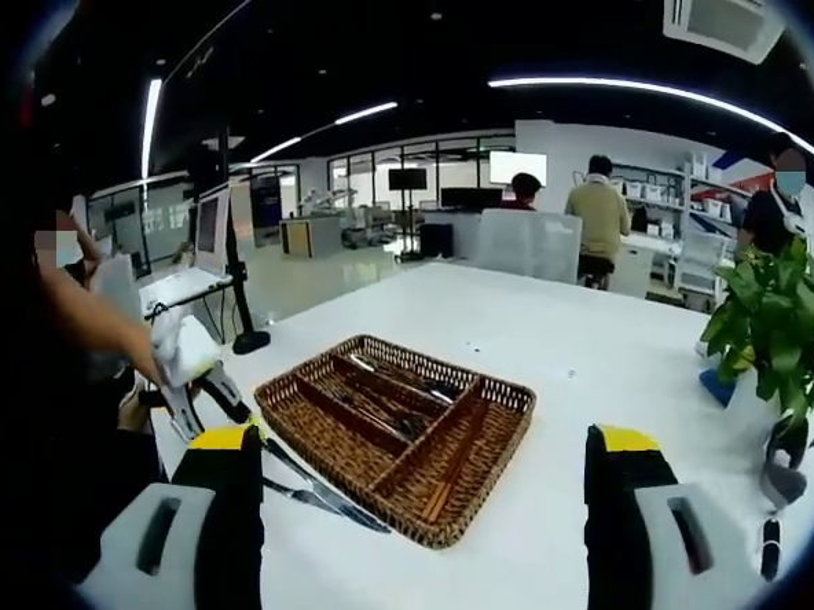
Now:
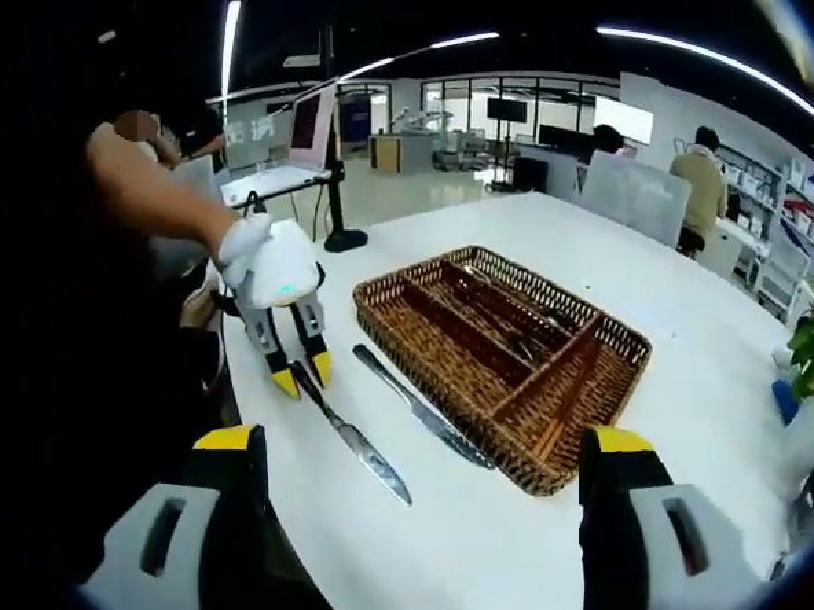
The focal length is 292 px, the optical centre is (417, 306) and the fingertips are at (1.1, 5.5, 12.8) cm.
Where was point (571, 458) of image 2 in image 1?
[462, 512]
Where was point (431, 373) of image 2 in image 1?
[321, 460]
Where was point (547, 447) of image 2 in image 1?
[437, 506]
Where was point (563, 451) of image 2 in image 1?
[455, 507]
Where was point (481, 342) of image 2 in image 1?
[365, 427]
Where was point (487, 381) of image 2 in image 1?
[376, 458]
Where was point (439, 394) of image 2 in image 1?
[332, 477]
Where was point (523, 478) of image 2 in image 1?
[415, 536]
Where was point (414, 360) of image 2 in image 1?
[307, 451]
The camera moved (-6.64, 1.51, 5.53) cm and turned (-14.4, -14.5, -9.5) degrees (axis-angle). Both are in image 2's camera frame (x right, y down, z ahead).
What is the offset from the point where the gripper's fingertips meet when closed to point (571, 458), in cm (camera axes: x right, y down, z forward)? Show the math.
In image 1: (462, 512)
Lens distortion: too large to triangulate
Depth by eye ≈ 23.3 cm
Right of the camera ≈ 15.3 cm
Down from the camera ≈ 15.2 cm
From the fingertips = (right, down, depth) - fingertips = (15.3, 15.2, 23.3) - (1.1, 5.5, 12.8) = (14.2, 9.7, 10.5) cm
Between the fingers? no
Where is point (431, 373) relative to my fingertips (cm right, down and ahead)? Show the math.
In image 1: (321, 460)
Lens distortion: too large to triangulate
Depth by eye ≈ 28.7 cm
Right of the camera = (x - centre x) · depth / focal length = (431 - 417) · 28.7 / 292 = 1.4 cm
Down from the camera = (y - centre y) · depth / focal length = (373 - 306) · 28.7 / 292 = 6.6 cm
From the fingertips = (right, down, depth) - fingertips = (1.4, 6.6, 28.7) - (1.1, 5.5, 12.8) = (0.3, 1.1, 15.9) cm
Between the fingers? no
